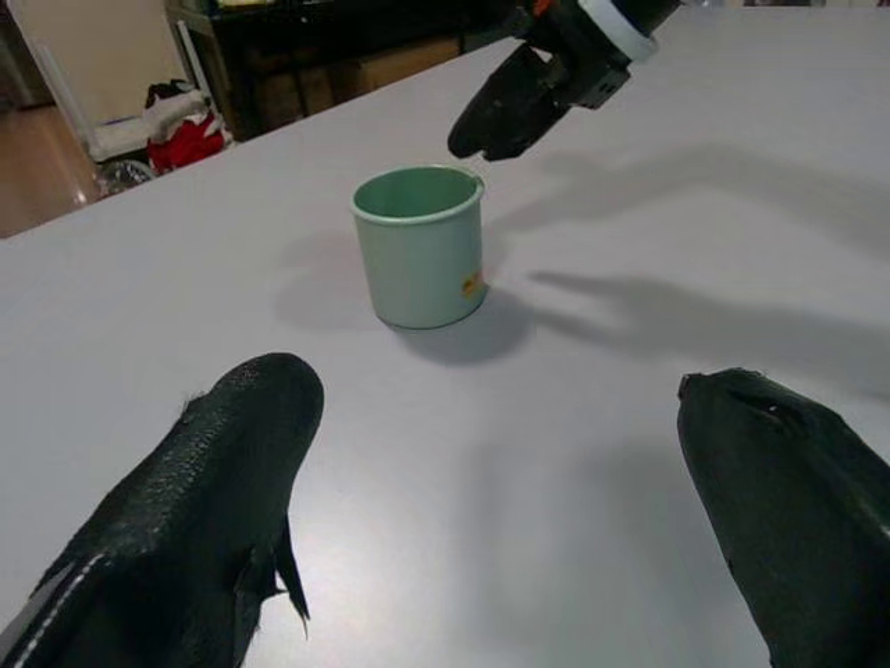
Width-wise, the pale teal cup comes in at 6.8cm.
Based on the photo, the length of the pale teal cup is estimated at 9.9cm.
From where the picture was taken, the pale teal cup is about 31.1cm away.
